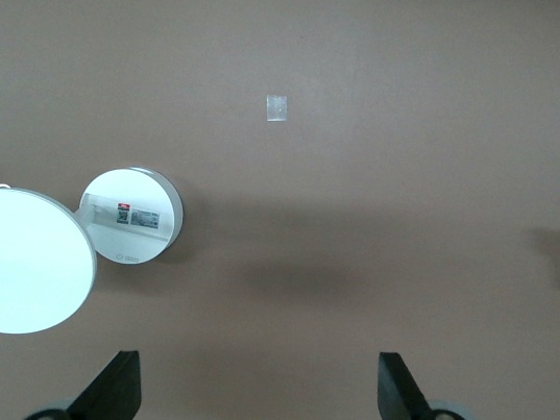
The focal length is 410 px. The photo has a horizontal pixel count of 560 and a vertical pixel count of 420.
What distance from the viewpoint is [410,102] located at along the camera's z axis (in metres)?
0.486

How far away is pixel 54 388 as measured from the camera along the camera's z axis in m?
0.575

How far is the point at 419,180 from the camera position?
1.646ft

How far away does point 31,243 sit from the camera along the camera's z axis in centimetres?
30.5

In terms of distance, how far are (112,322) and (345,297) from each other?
12.54 inches

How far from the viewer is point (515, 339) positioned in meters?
0.533

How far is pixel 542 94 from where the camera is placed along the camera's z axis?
18.79 inches

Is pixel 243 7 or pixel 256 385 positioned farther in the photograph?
pixel 256 385

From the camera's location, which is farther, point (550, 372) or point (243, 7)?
point (550, 372)

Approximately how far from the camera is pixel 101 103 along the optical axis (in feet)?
1.643

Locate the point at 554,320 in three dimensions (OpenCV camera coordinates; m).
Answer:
(0.364, 0.147, 0.526)

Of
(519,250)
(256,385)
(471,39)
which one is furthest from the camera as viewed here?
(256,385)

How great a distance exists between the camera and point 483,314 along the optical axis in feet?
1.735

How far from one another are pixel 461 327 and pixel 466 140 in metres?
0.247

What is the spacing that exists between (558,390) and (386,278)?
0.950 ft

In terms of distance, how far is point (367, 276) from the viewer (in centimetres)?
52.6

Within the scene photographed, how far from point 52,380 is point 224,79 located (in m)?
0.482

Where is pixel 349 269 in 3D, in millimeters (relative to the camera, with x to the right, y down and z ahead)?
(91, 77, 525)

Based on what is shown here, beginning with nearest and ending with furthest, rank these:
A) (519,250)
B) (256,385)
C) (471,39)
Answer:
(471,39), (519,250), (256,385)

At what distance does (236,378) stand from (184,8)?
1.584 ft

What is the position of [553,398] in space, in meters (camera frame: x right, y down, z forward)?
(0.376, 0.260, 0.546)

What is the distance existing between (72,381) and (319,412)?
1.153 feet

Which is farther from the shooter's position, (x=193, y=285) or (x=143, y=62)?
(x=193, y=285)
